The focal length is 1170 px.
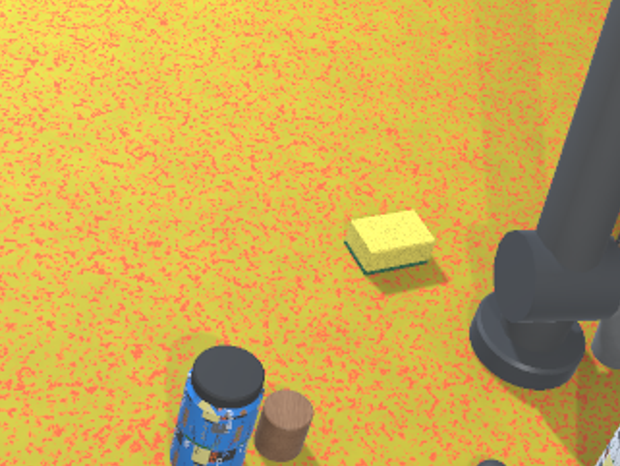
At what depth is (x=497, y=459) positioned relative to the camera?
3.949 feet

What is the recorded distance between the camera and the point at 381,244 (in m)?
1.348

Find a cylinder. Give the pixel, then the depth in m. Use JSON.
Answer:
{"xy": [282, 426], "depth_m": 1.113}

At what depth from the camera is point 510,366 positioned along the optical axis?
1.265 meters

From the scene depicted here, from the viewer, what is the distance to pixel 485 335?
1283mm

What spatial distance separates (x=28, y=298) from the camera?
1.234 meters

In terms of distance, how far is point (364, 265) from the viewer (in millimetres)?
1358

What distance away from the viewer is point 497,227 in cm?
147.9
